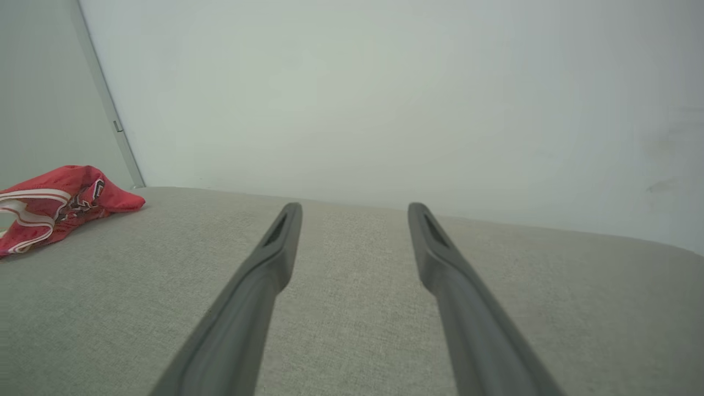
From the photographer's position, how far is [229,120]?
2.330ft

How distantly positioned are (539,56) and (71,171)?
798 mm

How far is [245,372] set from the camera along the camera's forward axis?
2.39 inches

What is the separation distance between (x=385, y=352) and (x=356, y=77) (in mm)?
520

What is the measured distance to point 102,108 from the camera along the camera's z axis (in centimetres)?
79.2

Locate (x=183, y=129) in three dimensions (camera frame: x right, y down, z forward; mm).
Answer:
(-489, -192, 773)

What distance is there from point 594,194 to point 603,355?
17.33 inches

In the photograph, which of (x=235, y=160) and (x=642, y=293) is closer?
(x=642, y=293)

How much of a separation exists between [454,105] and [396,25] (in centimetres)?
19.2

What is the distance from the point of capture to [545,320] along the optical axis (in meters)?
0.242

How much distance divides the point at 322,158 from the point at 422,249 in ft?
1.980

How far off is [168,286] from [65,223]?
0.286m

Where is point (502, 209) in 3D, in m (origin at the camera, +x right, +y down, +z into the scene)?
(0.336, 0.032, 0.587)

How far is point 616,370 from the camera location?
0.197 metres

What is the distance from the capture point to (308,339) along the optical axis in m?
0.232

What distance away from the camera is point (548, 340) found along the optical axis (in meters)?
0.224

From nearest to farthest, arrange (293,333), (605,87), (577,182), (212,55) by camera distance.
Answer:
(293,333), (605,87), (577,182), (212,55)

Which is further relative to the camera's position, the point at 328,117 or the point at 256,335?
the point at 328,117

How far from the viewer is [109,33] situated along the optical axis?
2.354 ft

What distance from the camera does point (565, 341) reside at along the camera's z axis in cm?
22.2

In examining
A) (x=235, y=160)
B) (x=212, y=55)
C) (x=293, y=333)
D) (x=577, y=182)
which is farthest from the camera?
(x=235, y=160)

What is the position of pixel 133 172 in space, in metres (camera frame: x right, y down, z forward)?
(-0.746, -0.077, 0.899)
